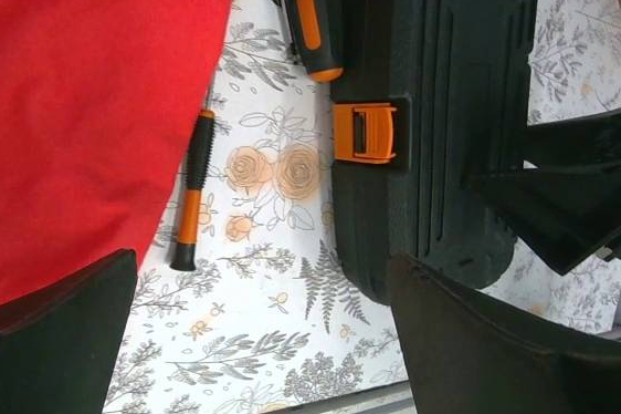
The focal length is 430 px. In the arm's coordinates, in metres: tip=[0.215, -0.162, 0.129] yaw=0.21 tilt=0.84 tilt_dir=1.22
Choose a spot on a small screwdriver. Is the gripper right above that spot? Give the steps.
Small screwdriver: pixel (190, 199)
Spot straight below the gripper: (164, 208)
Gap right in the picture ≈ 0.017 m
Gap up in the picture ≈ 0.003 m
Picture right, in the arm's axes = (cos(yaw), sin(yaw)) = (cos(0.21), sin(0.21)) = (0.978, 0.208)
Picture up, in the arm's axes = (-sin(yaw), cos(yaw)) = (-0.208, 0.978)
Move = gap right * picture right + gap up * picture up = 0.017 * (0.978, 0.208) + 0.003 * (-0.208, 0.978) = (0.016, 0.006) m
New position = tip + move = (0.215, -0.162) + (0.016, 0.006) = (0.231, -0.156) m
Distance to move = sqrt(0.016^2 + 0.006^2) = 0.017 m
Lined up (within 0.02 m)? 0.017 < 0.02, so yes
